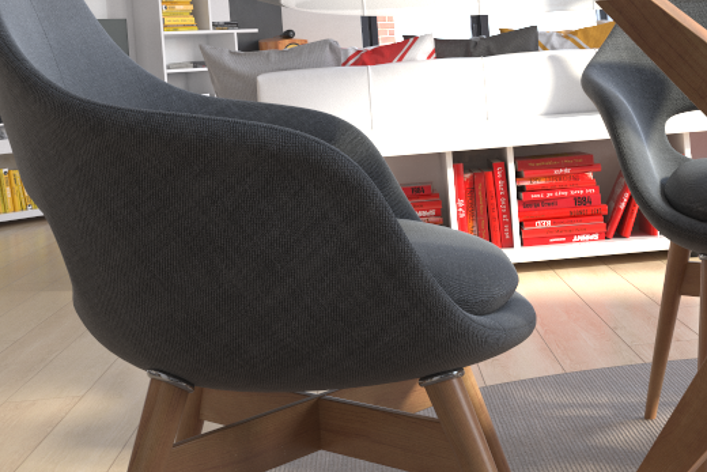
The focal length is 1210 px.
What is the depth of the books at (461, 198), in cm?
410.4
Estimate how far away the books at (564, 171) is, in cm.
412.0
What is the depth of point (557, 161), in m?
4.11
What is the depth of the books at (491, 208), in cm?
410.4
